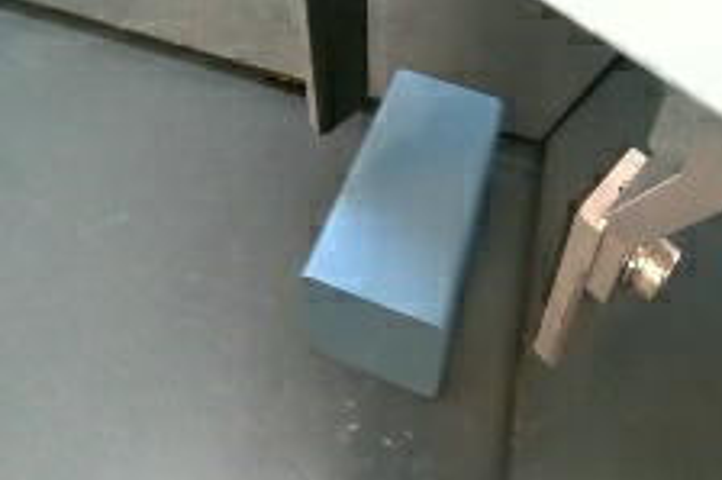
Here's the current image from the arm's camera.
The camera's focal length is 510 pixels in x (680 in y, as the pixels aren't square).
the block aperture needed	4.9 centimetres.
